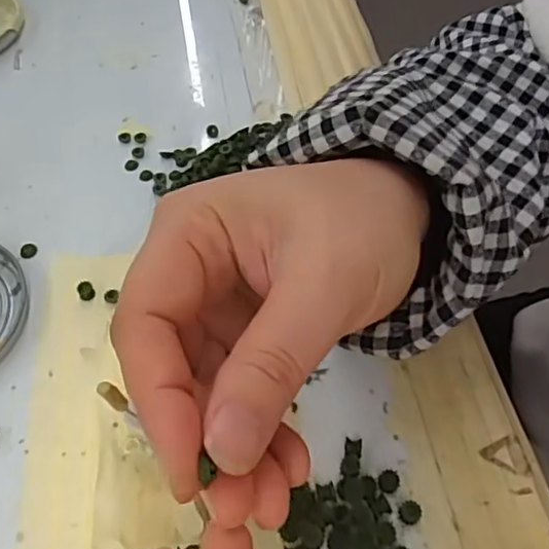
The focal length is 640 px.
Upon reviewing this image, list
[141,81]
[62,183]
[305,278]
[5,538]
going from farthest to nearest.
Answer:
[141,81], [62,183], [5,538], [305,278]

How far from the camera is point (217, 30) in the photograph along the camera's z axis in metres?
0.41

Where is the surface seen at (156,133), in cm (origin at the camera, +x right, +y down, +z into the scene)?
(-6.8, -8.1, 35.6)

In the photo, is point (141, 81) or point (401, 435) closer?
point (401, 435)

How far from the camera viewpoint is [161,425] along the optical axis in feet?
0.49

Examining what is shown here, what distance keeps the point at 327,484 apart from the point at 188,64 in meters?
0.26

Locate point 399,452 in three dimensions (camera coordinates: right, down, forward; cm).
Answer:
(4.8, 6.8, 26.4)

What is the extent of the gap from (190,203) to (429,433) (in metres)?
0.14

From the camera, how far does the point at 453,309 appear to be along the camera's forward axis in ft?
0.71

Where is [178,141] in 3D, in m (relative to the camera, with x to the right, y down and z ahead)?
(-0.055, -0.075, 0.351)

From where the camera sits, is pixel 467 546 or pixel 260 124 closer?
pixel 467 546

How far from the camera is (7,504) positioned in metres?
0.25

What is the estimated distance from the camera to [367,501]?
24.9 cm

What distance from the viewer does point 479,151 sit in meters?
0.25

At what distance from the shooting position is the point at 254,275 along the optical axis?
18.5 cm

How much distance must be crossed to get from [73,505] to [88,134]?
200 millimetres

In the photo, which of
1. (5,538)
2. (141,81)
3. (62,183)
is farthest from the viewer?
(141,81)

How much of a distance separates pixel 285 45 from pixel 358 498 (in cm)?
27.2

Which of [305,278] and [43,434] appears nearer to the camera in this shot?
[305,278]

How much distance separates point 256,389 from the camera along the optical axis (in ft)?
0.53

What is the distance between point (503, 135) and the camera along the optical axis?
0.25 metres

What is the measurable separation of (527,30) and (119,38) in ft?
0.81

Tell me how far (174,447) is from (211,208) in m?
0.07
